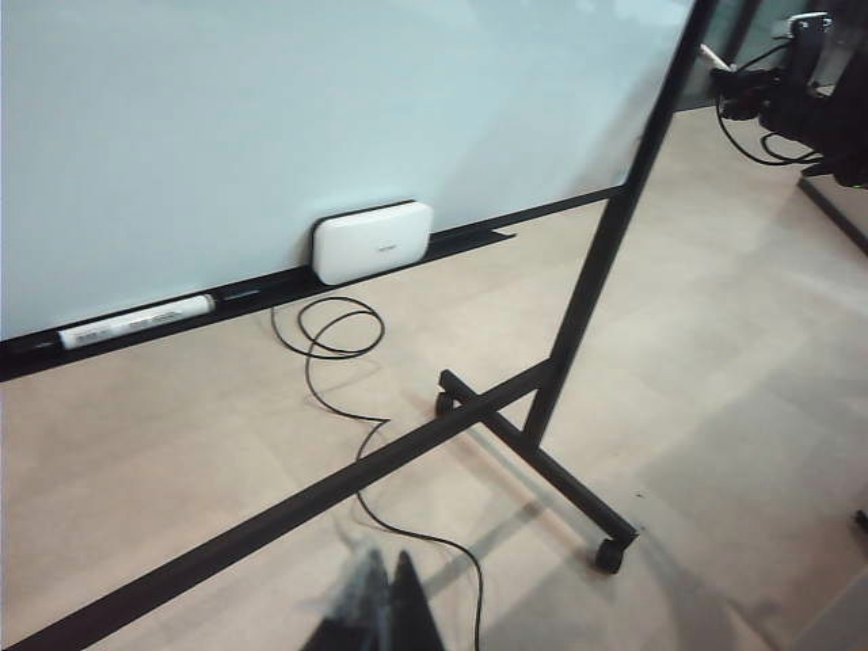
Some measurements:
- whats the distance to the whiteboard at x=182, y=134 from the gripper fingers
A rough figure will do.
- 41 cm, roughly.
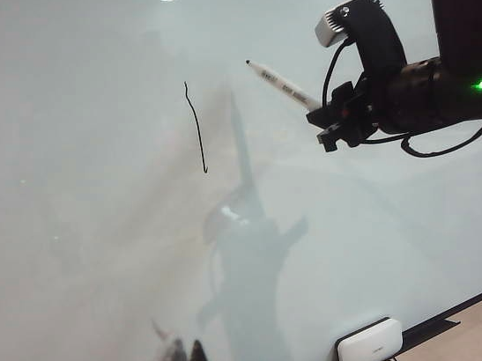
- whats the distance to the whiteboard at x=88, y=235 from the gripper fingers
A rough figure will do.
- 44 cm, roughly.
